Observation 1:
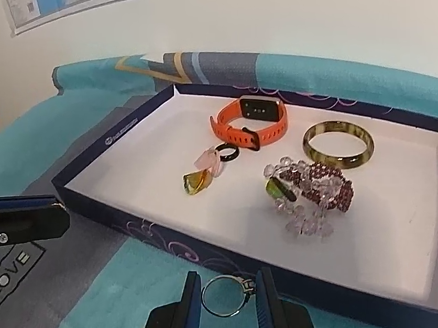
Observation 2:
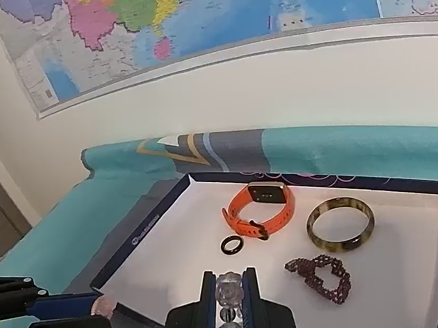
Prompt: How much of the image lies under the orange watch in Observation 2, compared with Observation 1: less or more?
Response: less

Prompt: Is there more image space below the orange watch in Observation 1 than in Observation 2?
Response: yes

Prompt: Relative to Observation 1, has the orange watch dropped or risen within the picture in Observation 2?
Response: dropped

